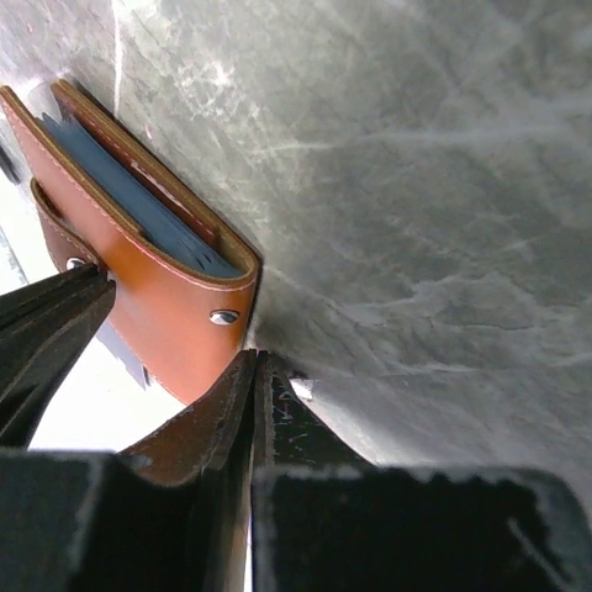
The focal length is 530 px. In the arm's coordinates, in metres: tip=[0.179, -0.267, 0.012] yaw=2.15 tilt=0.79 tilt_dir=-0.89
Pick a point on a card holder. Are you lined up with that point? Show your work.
Card holder: pixel (179, 317)
Spot straight below the gripper: (267, 354)
Gap right in the picture ~ -0.016 m
Gap up in the picture ~ 0.018 m
Picture right, in the arm's axes = (cos(yaw), sin(yaw)) = (cos(2.15), sin(2.15)) = (-0.547, 0.837)
Picture up, in the arm's axes = (-sin(yaw), cos(yaw)) = (-0.837, -0.547)
Move = gap right * picture right + gap up * picture up = -0.016 * (-0.547, 0.837) + 0.018 * (-0.837, -0.547) = (-0.006, -0.023) m
New position = tip + move = (0.179, -0.267) + (-0.006, -0.023) = (0.173, -0.290) m
Distance to move = sqrt((-0.006)**2 + (-0.023)**2) = 0.024 m
Lined up (within 0.02 m)? 0.024 >= 0.02, so no
